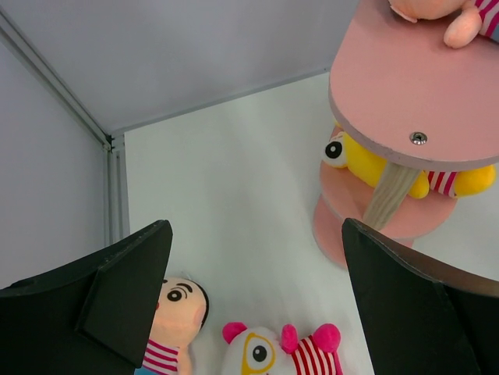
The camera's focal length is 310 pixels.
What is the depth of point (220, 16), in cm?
63.3
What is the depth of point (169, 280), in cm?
51.8
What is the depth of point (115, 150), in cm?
78.9
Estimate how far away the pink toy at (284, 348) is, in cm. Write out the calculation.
True span ≈ 15.8 cm
Endpoints: (228, 348), (337, 348)
Apparent span = 337 - 228 = 109 px
Distance = focal length × true span / apparent span = 310 × 15.8 / 109 = 44.9 cm
